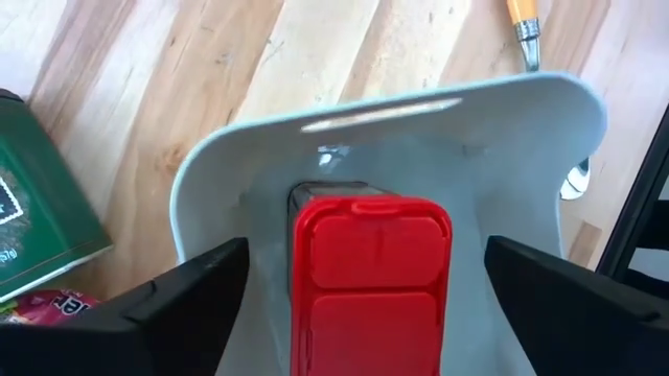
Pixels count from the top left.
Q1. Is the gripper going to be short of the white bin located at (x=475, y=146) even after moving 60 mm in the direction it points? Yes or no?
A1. yes

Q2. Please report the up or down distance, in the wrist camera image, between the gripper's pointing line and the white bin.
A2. 15 mm up

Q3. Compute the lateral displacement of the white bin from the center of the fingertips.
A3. 65 mm right

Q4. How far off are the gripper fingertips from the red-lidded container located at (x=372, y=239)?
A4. 16 mm

